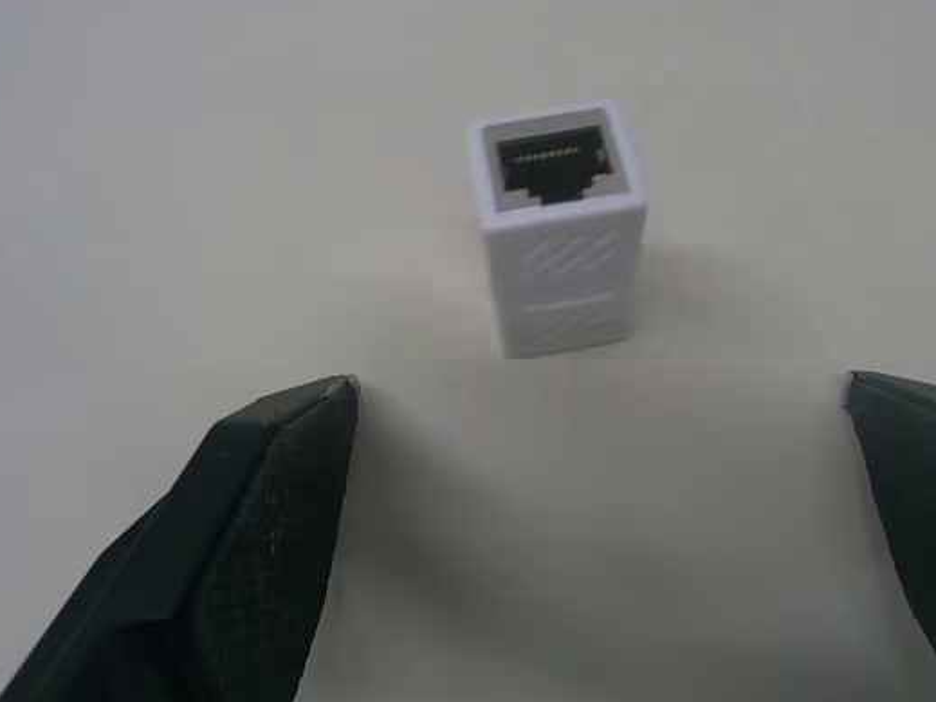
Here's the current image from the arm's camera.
Find the true width of the white coupler. Use cm. A rough figure will do. Digits only.
=> 2
From where this photo was taken, how far away is the white coupler, in cm? A rough figure will do. Digits only.
=> 8
